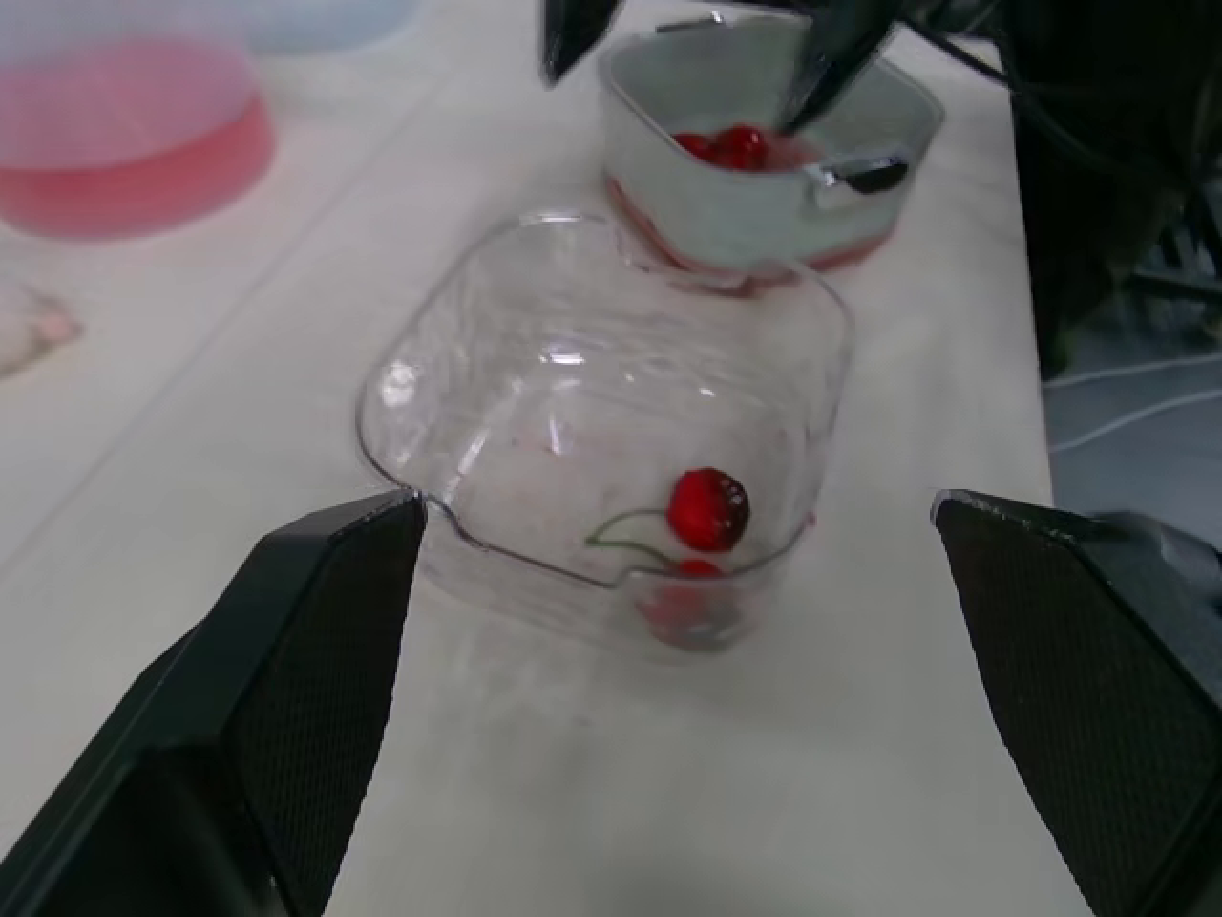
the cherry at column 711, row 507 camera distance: 11.1 inches
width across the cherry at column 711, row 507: 1.2 inches
